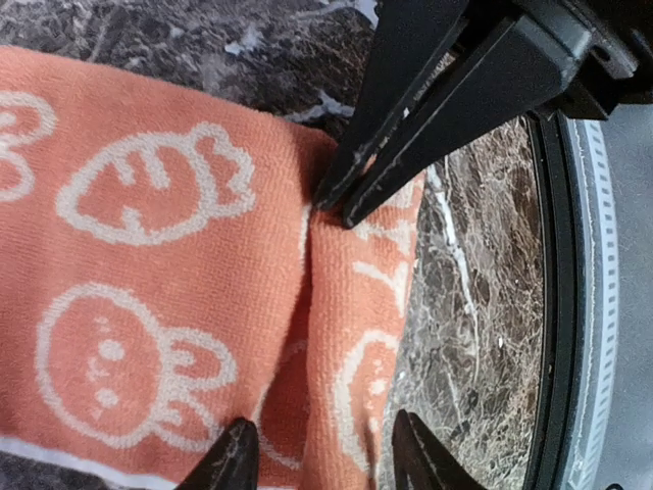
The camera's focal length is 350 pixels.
Prompt: i need the depth for the small roll at (352, 337)
Response: 10 cm

Prompt: Tell me how far into the scene the surface at (117, 474) sits, measured from the camera.
Response: 9 cm

Prompt: depth of the surface at (315, 256)
Response: 11 cm

